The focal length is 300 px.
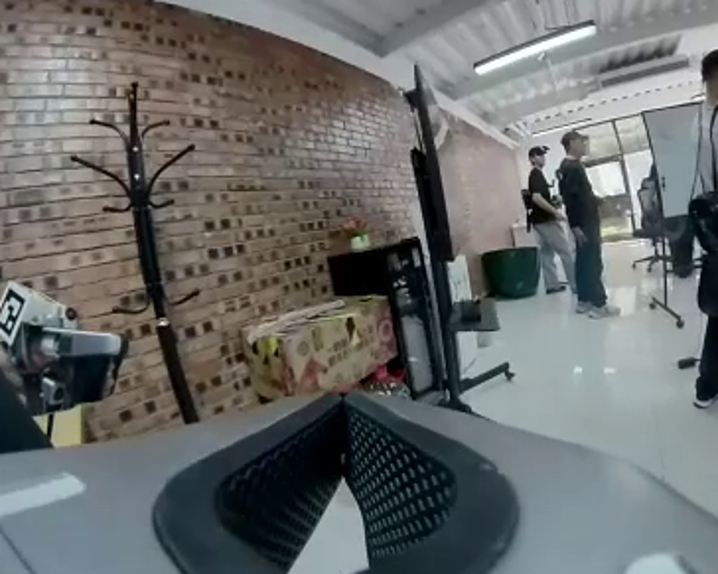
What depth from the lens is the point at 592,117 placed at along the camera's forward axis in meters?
3.77

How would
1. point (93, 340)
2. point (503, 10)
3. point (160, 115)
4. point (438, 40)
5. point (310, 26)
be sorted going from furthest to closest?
point (438, 40) → point (503, 10) → point (310, 26) → point (160, 115) → point (93, 340)

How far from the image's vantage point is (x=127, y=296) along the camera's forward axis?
0.94 metres

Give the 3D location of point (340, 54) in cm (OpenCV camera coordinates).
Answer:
(-12.6, -170.3, 179.6)

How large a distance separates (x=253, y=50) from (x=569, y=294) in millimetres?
3844

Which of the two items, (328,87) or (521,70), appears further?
(521,70)

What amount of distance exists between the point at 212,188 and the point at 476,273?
305.1 centimetres

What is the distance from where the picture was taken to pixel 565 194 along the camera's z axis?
2.37m

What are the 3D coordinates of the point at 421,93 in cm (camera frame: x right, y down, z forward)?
(21.9, -65.2, 87.8)

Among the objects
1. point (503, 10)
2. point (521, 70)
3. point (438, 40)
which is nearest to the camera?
point (503, 10)

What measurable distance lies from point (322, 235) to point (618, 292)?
9.669 ft

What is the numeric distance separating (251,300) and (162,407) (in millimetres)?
591

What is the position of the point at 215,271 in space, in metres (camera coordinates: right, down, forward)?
(-0.618, -0.059, 1.209)

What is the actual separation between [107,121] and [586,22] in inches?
129.84

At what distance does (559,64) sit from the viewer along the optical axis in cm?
247.9

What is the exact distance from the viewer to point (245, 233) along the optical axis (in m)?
1.31

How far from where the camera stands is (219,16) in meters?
1.11

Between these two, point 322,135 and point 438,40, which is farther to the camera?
point 438,40

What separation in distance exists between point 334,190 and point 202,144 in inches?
32.39

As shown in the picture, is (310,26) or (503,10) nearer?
(310,26)

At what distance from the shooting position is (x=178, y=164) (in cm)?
106.5

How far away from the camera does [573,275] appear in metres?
2.96

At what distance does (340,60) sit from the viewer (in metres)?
1.80
